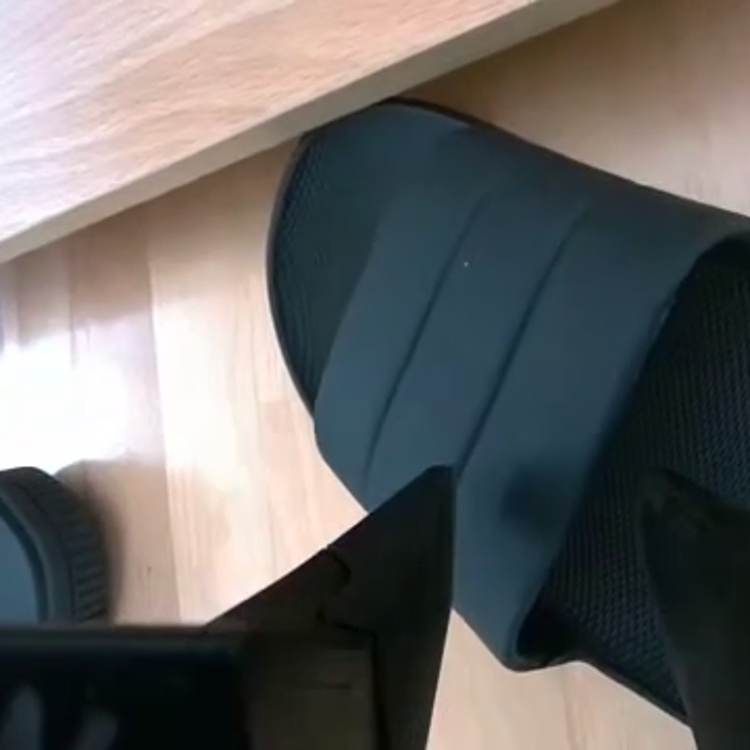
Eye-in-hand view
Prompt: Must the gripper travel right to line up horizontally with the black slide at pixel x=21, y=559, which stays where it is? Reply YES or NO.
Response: NO.

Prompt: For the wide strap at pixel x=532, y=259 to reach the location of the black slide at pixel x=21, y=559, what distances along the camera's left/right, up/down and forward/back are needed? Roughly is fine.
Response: Left 0.17 m / down 0.09 m / forward 0.12 m.

